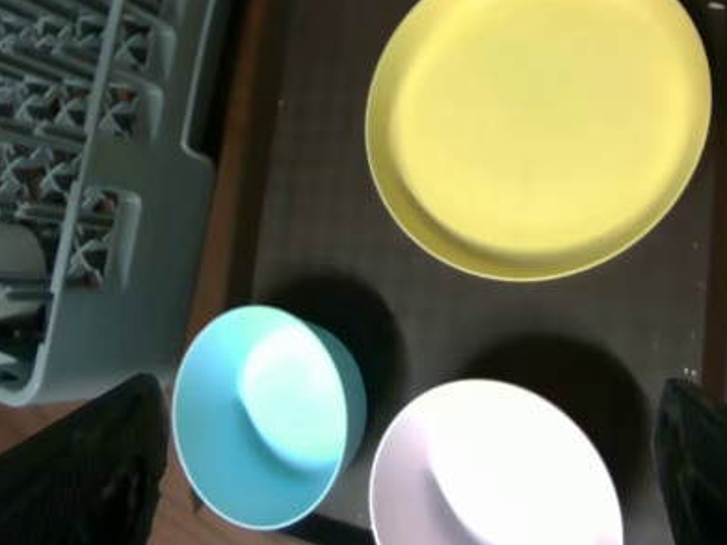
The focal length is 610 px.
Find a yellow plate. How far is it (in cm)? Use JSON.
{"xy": [540, 97], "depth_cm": 33.9}
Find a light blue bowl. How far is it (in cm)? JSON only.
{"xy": [270, 400], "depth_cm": 38.5}
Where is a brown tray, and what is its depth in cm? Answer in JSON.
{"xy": [588, 335], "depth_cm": 31.3}
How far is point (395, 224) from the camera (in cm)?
36.8
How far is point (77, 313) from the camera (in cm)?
35.3
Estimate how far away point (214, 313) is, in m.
0.42
